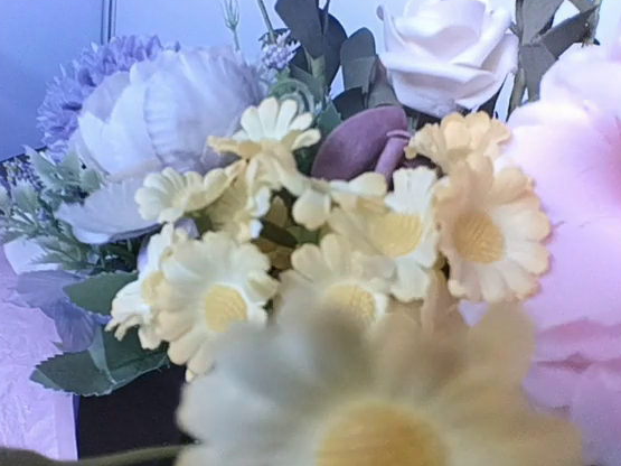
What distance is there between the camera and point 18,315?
1.289 feet

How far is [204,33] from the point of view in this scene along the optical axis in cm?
56.4

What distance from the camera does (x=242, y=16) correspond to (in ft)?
1.647

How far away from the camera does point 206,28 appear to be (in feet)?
1.822

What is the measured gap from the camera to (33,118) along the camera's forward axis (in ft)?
2.355

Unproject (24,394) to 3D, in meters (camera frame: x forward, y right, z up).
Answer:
(0.314, -0.320, -0.182)

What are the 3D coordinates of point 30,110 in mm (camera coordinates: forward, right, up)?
(703, -671, 286)

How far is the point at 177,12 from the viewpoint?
592mm

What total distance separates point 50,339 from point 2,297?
0.118 meters

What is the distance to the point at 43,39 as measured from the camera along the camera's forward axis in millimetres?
638

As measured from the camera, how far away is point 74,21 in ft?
2.220

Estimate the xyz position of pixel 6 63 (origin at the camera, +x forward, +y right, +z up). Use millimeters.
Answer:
(595, -681, 369)

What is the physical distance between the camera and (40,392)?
0.321m
